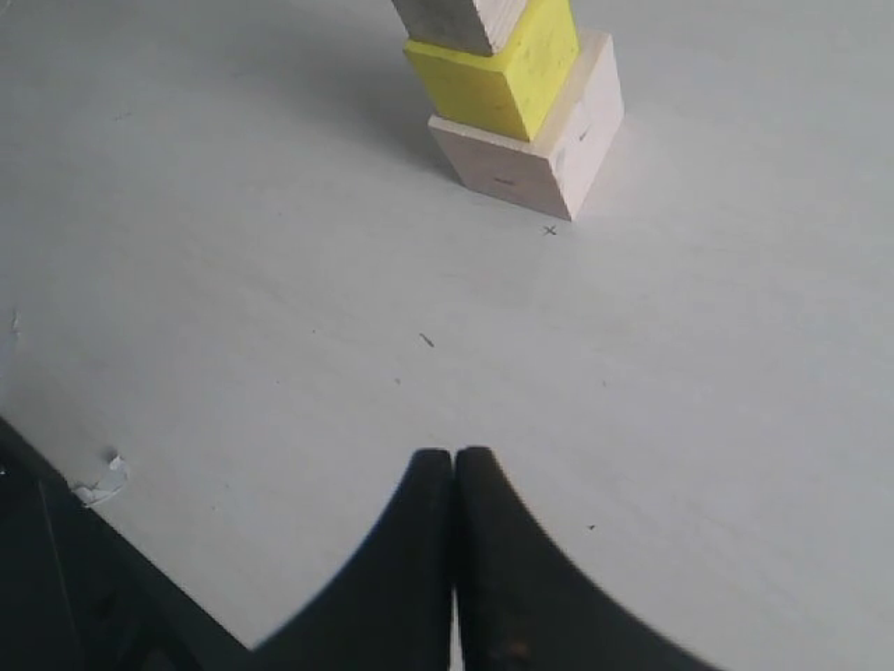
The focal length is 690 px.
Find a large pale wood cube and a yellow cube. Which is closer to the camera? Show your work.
Large pale wood cube: at (548, 174), depth ≈ 38.6 cm
Yellow cube: at (504, 91), depth ≈ 33.5 cm
Compare the depths: 33.5 < 38.6
Closer: yellow cube
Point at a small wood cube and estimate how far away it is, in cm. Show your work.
Pixel: (472, 27)
Opposite edges: (407, 27), (513, 27)
Apparent span = 513 - 407 = 106 px
True span ≈ 5.1 cm
Distance from the camera = focal length * true span / apparent span = 690 * 5.1 / 106 = 33.2 cm
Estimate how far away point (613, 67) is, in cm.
40.0
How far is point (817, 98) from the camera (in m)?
0.409
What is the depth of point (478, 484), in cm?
10.0
